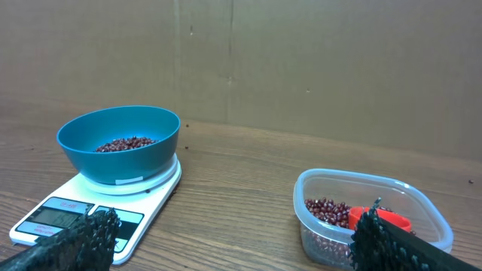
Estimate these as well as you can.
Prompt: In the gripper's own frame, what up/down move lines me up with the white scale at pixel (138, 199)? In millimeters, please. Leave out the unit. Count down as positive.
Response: 150

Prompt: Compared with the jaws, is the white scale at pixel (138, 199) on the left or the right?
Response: left

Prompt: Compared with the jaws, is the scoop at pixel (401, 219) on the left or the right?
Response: right

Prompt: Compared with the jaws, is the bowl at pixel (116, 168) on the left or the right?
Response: left

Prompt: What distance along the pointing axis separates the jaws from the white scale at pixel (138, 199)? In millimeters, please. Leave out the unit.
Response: 196

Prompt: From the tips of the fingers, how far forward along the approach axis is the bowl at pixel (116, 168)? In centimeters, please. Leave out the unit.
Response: 18.9

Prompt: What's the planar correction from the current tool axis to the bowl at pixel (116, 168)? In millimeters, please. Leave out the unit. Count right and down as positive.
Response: [-156, 96]

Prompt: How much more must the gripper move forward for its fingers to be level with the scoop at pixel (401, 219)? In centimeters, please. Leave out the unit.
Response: 14.8

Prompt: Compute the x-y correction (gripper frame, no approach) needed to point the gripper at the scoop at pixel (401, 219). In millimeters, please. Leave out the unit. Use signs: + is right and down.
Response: [190, 139]

